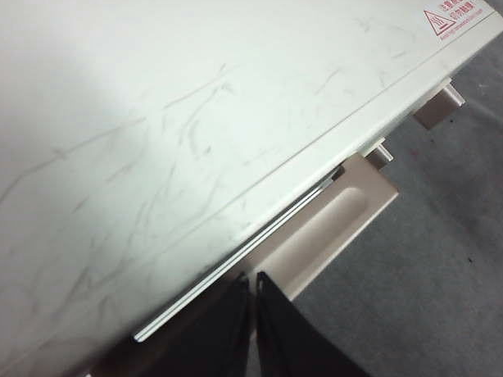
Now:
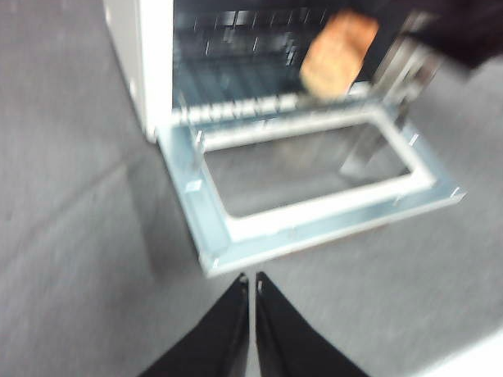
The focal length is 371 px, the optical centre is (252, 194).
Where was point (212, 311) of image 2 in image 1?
on the gripper
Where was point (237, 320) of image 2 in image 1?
on the gripper
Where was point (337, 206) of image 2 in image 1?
out of view
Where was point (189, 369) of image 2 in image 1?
on the gripper
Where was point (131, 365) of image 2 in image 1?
out of view
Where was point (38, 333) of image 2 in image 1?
out of view
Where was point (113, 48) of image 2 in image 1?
out of view
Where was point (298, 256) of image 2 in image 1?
out of view
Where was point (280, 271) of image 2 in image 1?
out of view
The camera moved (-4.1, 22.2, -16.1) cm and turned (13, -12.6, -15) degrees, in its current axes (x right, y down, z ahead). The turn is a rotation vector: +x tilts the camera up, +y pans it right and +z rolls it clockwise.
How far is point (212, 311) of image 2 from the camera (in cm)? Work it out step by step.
Same point in image 1: it moves with the camera, so can't triangulate
Estimated depth ≈ 9.3 cm
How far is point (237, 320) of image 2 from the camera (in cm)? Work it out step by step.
Same point in image 1: it moves with the camera, so can't triangulate
Estimated depth ≈ 8.8 cm
